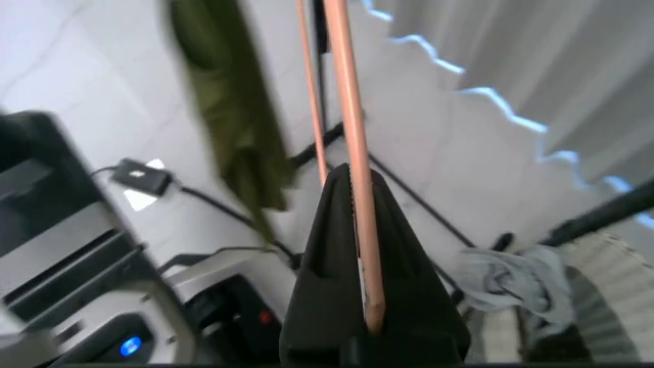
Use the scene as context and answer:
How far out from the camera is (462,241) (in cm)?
113.5

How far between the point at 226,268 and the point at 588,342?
944mm

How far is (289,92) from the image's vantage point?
4.738 ft

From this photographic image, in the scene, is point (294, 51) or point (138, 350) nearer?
point (138, 350)

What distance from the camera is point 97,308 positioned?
0.394m

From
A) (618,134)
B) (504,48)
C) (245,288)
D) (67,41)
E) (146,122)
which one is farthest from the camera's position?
(67,41)

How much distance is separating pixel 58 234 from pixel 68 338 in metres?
0.130

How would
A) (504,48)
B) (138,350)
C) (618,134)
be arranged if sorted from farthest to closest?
(504,48) → (618,134) → (138,350)

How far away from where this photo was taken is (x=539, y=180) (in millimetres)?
1229

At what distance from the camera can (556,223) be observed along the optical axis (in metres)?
1.154

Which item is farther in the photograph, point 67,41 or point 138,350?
point 67,41

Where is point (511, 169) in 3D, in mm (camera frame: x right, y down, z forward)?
(714, -61, 1253)

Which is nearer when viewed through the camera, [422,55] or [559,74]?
[559,74]

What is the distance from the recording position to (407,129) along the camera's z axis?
1.342 metres

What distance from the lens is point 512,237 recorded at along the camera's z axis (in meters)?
1.106

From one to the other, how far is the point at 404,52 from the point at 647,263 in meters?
1.191

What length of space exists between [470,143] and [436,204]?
12.17 inches

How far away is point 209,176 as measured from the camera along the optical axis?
1.259 meters

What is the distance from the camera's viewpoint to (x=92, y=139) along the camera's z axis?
4.384 ft

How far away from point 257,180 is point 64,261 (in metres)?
0.284

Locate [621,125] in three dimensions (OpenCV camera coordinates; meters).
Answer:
(0.929, -0.187, 1.017)

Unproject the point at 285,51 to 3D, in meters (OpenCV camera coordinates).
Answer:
(-0.179, -0.625, 1.549)

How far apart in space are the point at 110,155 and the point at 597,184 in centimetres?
185.3
